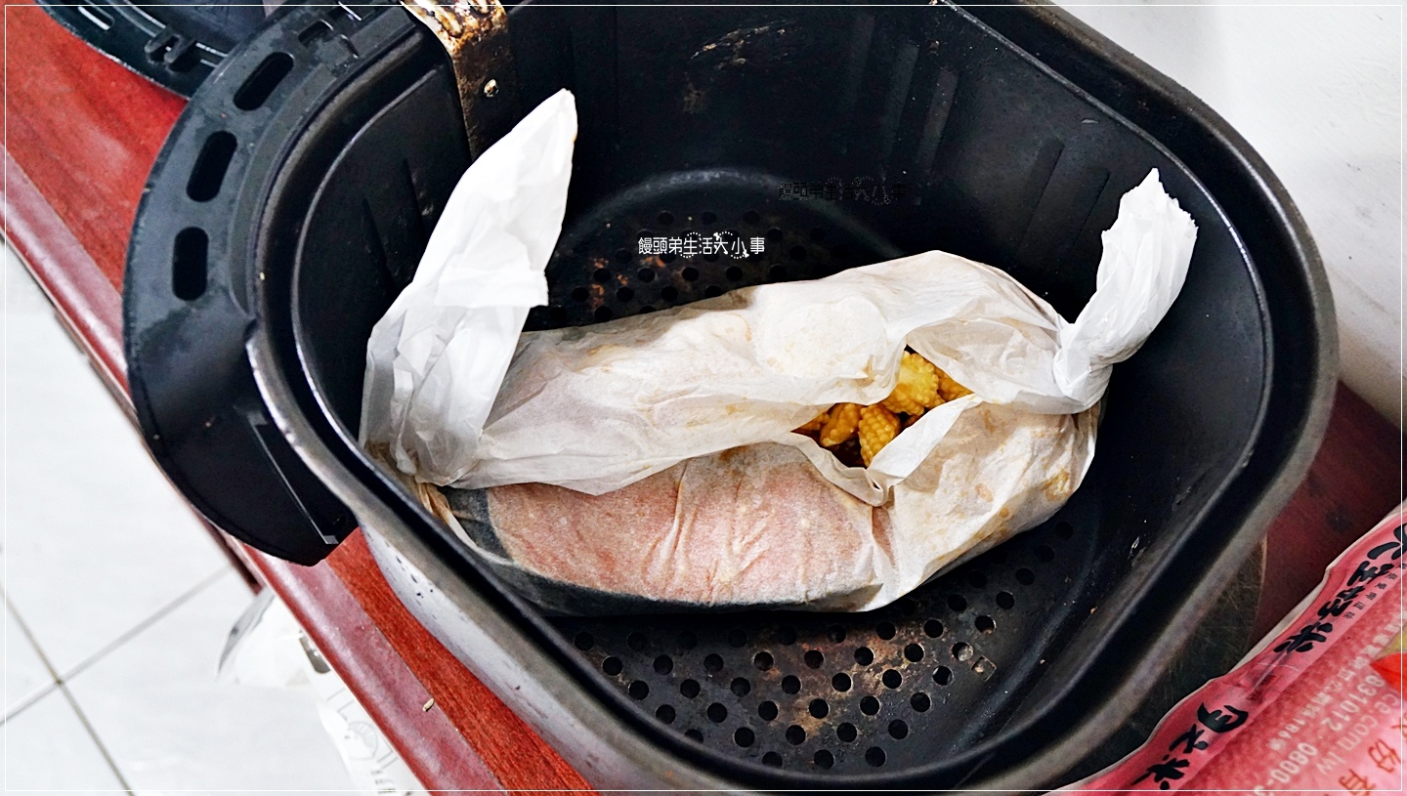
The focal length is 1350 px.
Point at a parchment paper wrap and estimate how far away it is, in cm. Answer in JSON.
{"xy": [728, 403], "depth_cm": 36.5}
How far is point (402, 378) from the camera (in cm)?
34.1
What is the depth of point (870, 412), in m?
0.379
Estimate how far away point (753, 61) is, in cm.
40.8
